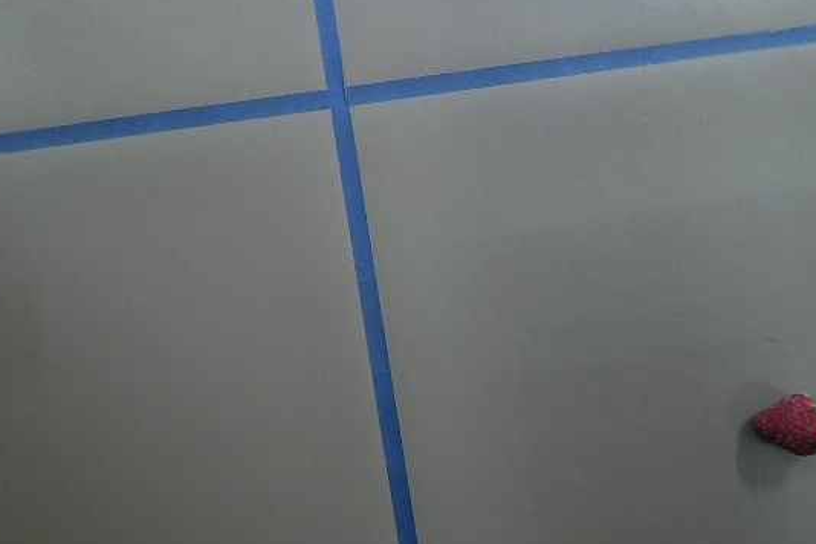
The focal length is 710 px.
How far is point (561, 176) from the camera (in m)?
0.369
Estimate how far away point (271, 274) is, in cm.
36.0
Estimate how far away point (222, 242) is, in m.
0.359
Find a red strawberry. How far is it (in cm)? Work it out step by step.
Position in the image: (796, 424)
Edge pixels: (784, 448), (809, 398)
Size in pixels = √((809 - 784)² + (448 - 398)²) = 56 px
True size ≈ 2.8 cm
Depth = focal length · true size / size in pixels = 710 · 2.8 / 56 = 35.5 cm
